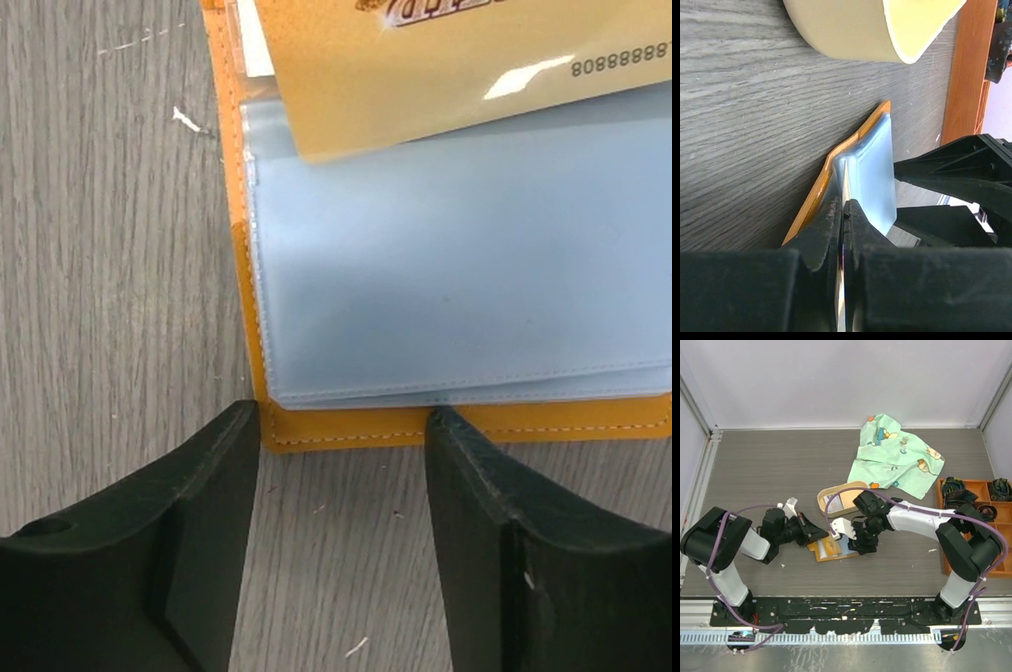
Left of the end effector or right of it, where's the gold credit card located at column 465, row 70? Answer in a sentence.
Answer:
To bring the tool in line with the gold credit card located at column 465, row 70, nudge it right.
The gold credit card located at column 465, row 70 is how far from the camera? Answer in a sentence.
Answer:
From the lens, the gold credit card located at column 465, row 70 is about 4.4 inches away.
